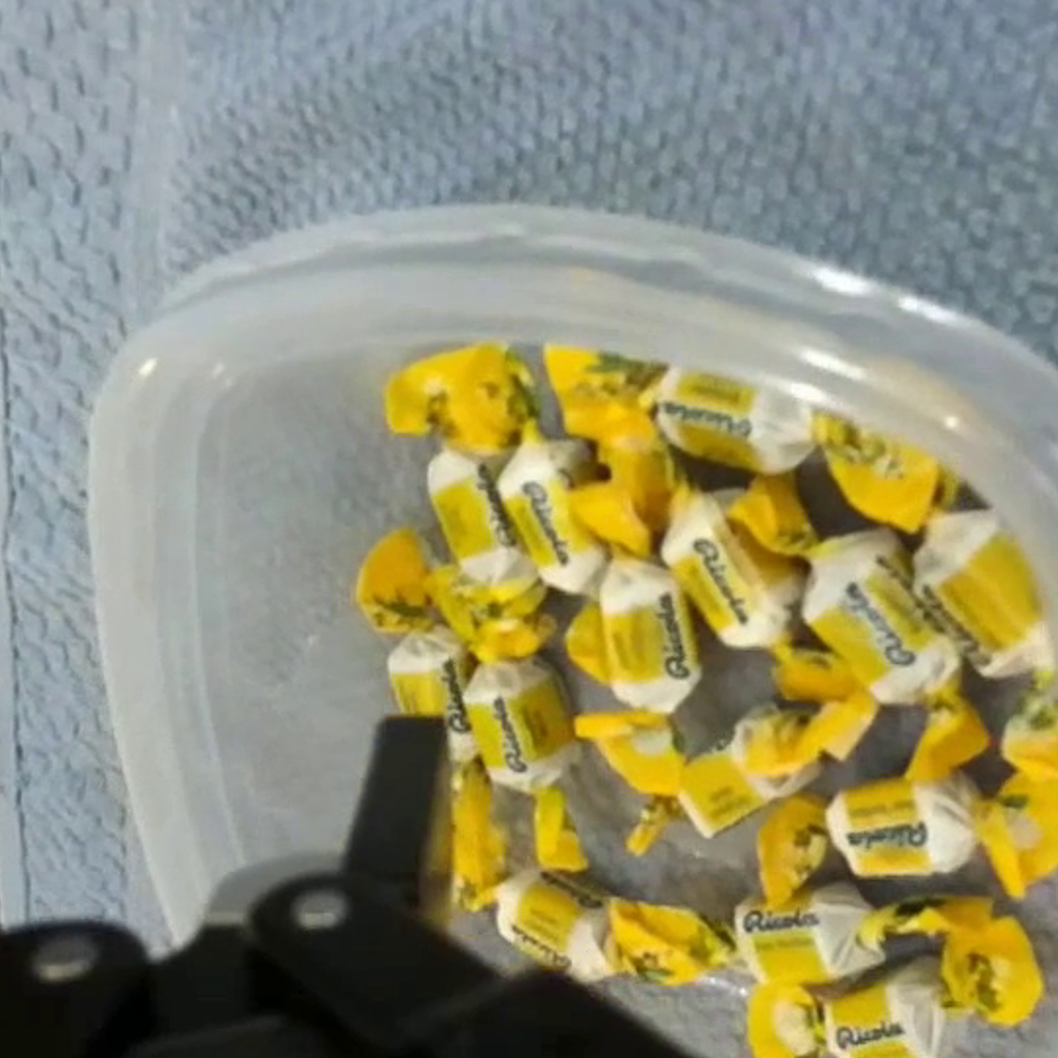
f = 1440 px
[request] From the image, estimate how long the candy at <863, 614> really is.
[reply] ~1.0 in
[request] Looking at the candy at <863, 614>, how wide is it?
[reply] ~0.6 in
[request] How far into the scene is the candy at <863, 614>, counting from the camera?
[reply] ~8.1 in
